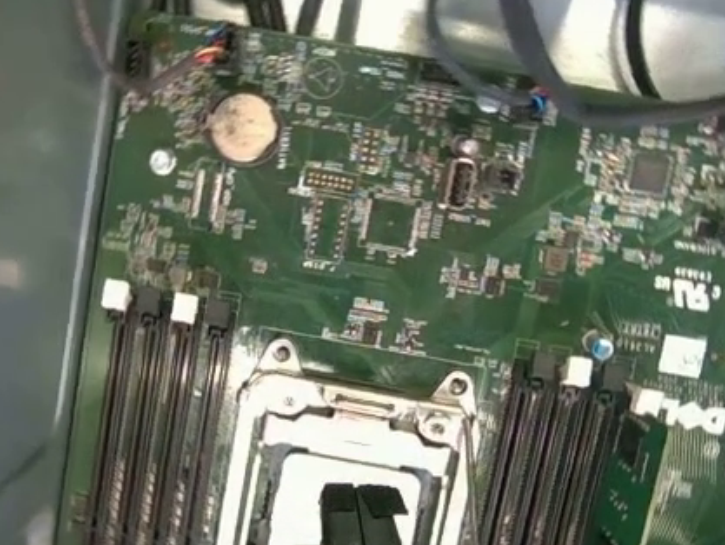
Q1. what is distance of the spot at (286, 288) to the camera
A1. 21.6 cm

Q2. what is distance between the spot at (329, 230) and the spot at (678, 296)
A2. 11.0 cm

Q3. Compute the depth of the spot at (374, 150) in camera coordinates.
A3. 21.2 cm

